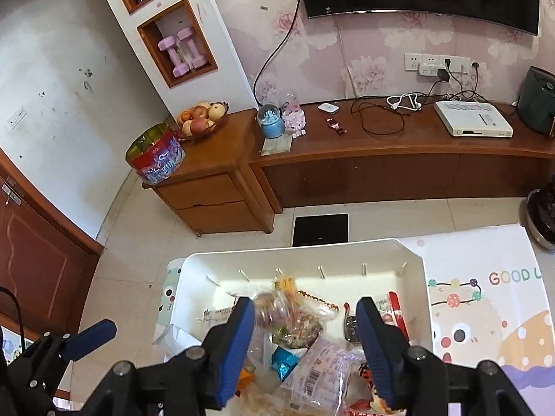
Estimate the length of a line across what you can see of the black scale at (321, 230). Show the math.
Physical size ≈ 26.5 cm
Edge pixels: (293, 232), (348, 228)
Apparent size = sqrt((348 - 293)^2 + (232 - 228)^2) = 55 px
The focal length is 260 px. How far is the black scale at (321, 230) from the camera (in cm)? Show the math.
Depth = focal length * physical size / apparent size = 260 * 26.5 / 55 = 125.3 cm
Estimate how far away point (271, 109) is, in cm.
99.1
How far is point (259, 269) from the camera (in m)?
0.356
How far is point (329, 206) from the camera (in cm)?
127.1
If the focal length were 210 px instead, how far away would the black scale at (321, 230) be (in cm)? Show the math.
Depth = focal length * physical size / apparent size = 210 * 26.5 / 55 = 101.2 cm
